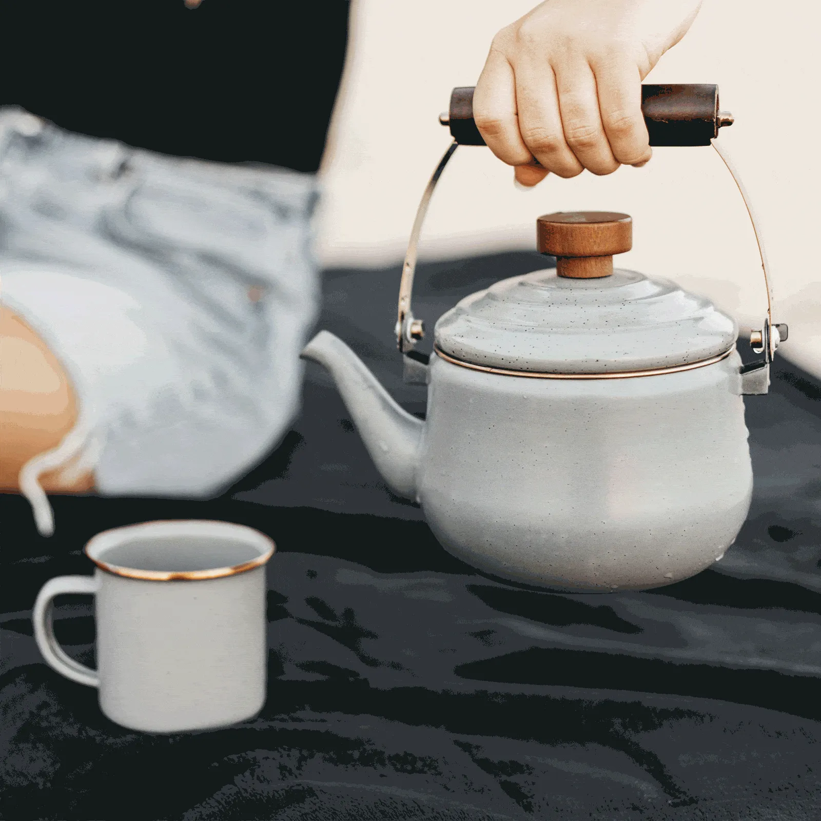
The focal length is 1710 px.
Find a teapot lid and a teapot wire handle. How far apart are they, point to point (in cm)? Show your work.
Teapot lid: pixel (585, 310), depth ≈ 76.8 cm
Teapot wire handle: pixel (414, 327), depth ≈ 84.1 cm
Offset in the image plane ≈ 7.6 cm
Depth offset = 84.1 - 76.8 = 7.3 cm
Distance = √(offset in the image plane² + depth offset²) = √(7.6² + 7.3²) = 10.5 cm
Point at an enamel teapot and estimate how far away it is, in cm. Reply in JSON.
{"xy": [569, 410], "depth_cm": 75.0}
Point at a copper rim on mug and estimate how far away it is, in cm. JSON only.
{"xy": [179, 530], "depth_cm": 81.7}
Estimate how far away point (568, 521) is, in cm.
75.5
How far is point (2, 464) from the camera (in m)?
1.051
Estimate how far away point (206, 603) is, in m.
0.771
